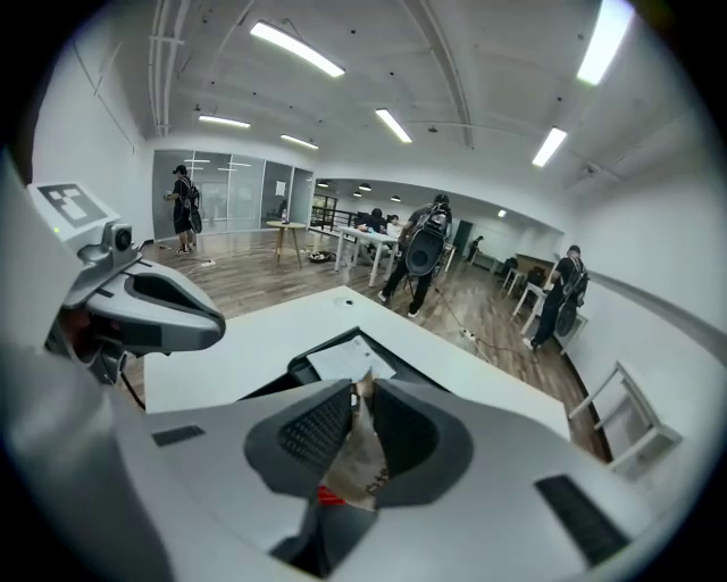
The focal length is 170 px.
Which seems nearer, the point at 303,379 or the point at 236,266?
the point at 303,379

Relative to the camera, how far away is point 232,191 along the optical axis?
11.042ft

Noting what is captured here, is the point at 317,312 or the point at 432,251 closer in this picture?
the point at 317,312

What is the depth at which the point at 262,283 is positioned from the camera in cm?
202.6

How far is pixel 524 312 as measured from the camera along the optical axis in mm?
3089

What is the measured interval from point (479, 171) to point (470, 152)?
466mm

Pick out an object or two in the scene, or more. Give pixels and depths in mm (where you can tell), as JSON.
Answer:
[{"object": "beige packet", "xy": [361, 448]}, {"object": "tray", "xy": [298, 365], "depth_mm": 205}]

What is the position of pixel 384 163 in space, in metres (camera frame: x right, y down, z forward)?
(0.499, -3.490, 3.894)

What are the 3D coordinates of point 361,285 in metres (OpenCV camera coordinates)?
(-0.059, -0.126, 2.553)

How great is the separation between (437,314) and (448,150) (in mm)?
3809

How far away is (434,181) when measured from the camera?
141.27 inches

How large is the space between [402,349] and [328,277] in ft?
7.58

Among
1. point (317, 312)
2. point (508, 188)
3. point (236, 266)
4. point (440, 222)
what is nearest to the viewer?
point (317, 312)

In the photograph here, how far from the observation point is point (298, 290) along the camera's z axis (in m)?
2.07

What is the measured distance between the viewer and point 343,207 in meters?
5.27

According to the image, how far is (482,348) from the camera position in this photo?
5.693ft

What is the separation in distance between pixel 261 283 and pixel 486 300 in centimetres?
413.1

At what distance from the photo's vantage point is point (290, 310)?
43.0cm
